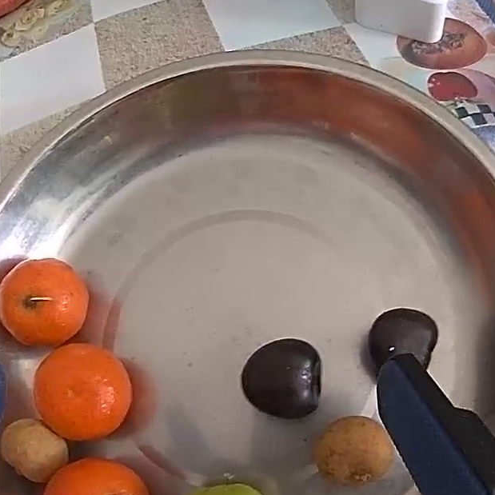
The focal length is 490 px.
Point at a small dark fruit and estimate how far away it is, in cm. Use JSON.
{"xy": [281, 375], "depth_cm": 15.8}
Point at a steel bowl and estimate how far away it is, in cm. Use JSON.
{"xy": [232, 202], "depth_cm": 21.4}
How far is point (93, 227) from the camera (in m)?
0.222
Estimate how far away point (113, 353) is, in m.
0.199
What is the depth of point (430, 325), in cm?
15.7
